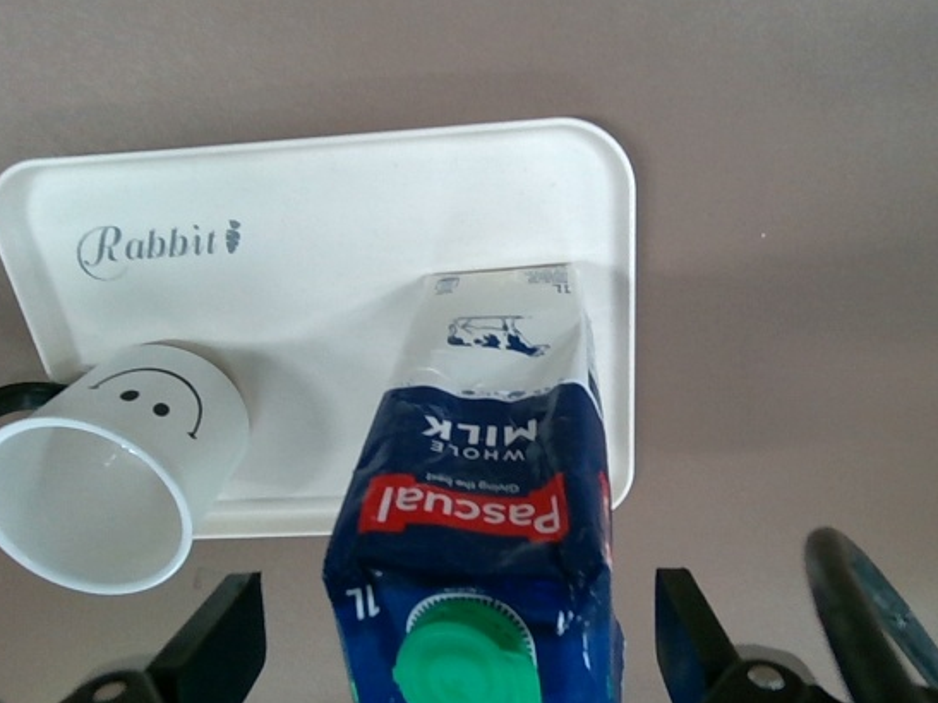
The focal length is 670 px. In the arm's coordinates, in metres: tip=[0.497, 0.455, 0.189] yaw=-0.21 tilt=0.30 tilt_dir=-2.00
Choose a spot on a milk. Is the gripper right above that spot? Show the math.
Milk: at (474, 576)
Spot straight below the gripper: (459, 580)
Error right in the picture ≈ 0.005 m
Error up in the picture ≈ 0.007 m
Picture right, in the arm's axes = (cos(yaw), sin(yaw)) = (cos(-0.21), sin(-0.21)) = (0.978, -0.208)
Picture up, in the arm's axes = (-sin(yaw), cos(yaw)) = (0.208, 0.978)
Move = error right × picture right + error up × picture up = 0.005 × (0.978, -0.208) + 0.007 × (0.208, 0.978) = (0.006, 0.006) m
Goal = tip + move = (0.497, 0.455) + (0.006, 0.006) = (0.503, 0.461) m
Length of the move = √(0.006² + 0.006²) = 0.008 m
Lined up (within 0.02 m)? 0.008 < 0.02, so yes
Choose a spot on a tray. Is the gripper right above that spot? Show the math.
Tray: at (312, 216)
Spot straight below the gripper: (459, 580)
Error right in the picture ≈ -0.089 m
Error up in the picture ≈ 0.048 m
Picture right, in the arm's axes = (cos(yaw), sin(yaw)) = (cos(-0.21), sin(-0.21)) = (0.978, -0.208)
Picture up, in the arm's axes = (-sin(yaw), cos(yaw)) = (0.208, 0.978)
Move = error right × picture right + error up × picture up = -0.089 × (0.978, -0.208) + 0.048 × (0.208, 0.978) = (-0.077, 0.065) m
Goal = tip + move = (0.497, 0.455) + (-0.077, 0.065) = (0.420, 0.520) m
Length of the move = √((-0.077)² + 0.065²) = 0.101 m
Lined up (within 0.02 m)? 0.101 ≥ 0.02, so no
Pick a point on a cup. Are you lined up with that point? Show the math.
Cup: at (96, 474)
Spot straight below the gripper: (459, 580)
Error right in the picture ≈ -0.193 m
Error up in the picture ≈ -0.065 m (measured in the arm's xy plane; from this camera angle, the point appears above the landing spot)
Picture right, in the arm's axes = (cos(yaw), sin(yaw)) = (cos(-0.21), sin(-0.21)) = (0.978, -0.208)
Picture up, in the arm's axes = (-sin(yaw), cos(yaw)) = (0.208, 0.978)
Move = error right × picture right + error up × picture up = -0.193 × (0.978, -0.208) + (-0.065) × (0.208, 0.978) = (-0.202, -0.023) m
Goal = tip + move = (0.497, 0.455) + (-0.202, -0.023) = (0.295, 0.432) m
Length of the move = √((-0.202)² + (-0.023)²) = 0.203 m
Lined up (within 0.02 m)? 0.203 ≥ 0.02, so no
